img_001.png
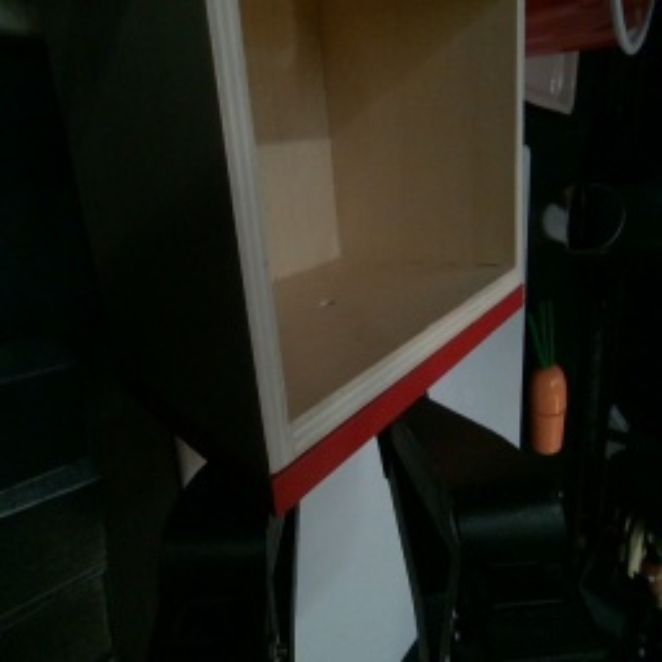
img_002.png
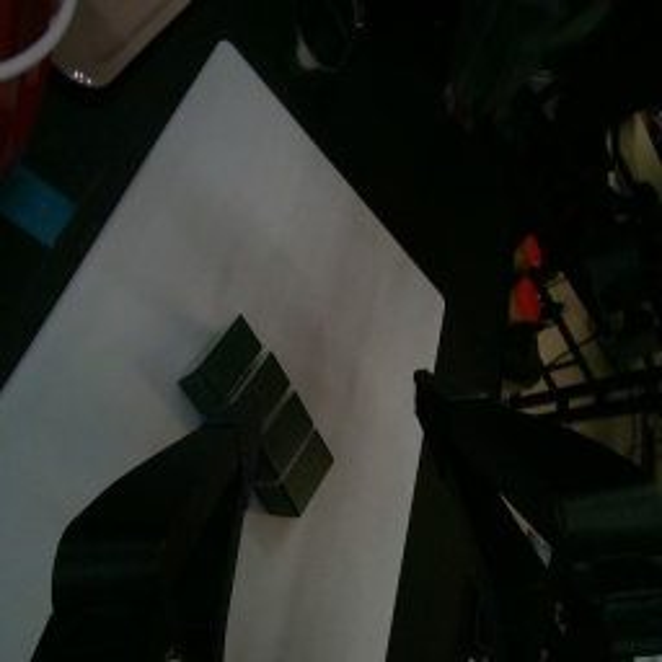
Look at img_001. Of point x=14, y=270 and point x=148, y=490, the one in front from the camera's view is point x=14, y=270.
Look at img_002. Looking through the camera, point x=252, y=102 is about 317 millimeters away.
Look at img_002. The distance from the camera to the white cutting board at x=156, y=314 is 250 millimeters.
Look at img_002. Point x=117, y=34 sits 261 millimeters from the camera.
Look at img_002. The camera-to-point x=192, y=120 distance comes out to 285 millimeters.
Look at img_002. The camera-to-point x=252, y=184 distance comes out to 307 millimeters.
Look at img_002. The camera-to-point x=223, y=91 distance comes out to 303 millimeters.
